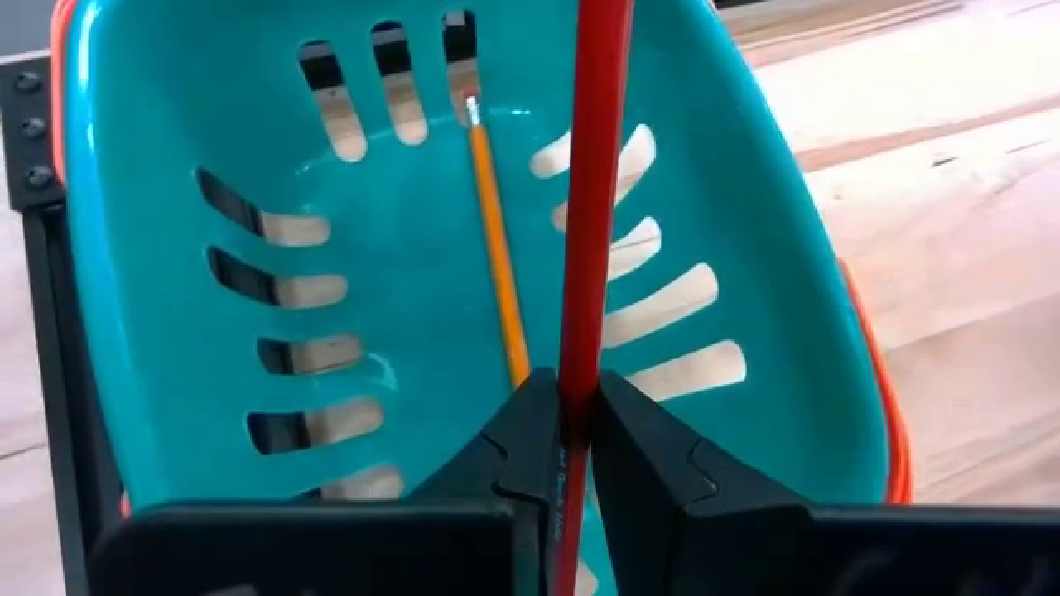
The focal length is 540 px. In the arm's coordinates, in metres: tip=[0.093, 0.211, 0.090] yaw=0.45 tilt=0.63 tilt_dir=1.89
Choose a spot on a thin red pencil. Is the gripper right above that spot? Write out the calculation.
Thin red pencil: pixel (580, 383)
Where the gripper would land: (536, 424)
Offset right in the picture ≈ -0.003 m
Offset up in the picture ≈ 0.000 m
Picture right, in the arm's axes = (cos(yaw), sin(yaw)) = (cos(0.45), sin(0.45)) = (0.900, 0.435)
Picture up, in the arm's axes = (-sin(yaw), cos(yaw)) = (-0.435, 0.900)
Move = offset right × picture right + offset up × picture up = -0.003 × (0.900, 0.435) + 0.000 × (-0.435, 0.900) = (-0.003, -0.001) m
Target = tip + move = (0.093, 0.211) + (-0.003, -0.001) = (0.090, 0.210) m
Distance to move = √((-0.003)² + (-0.001)²) = 0.003 m
Lined up (within 0.02 m)? 0.003 < 0.02, so yes
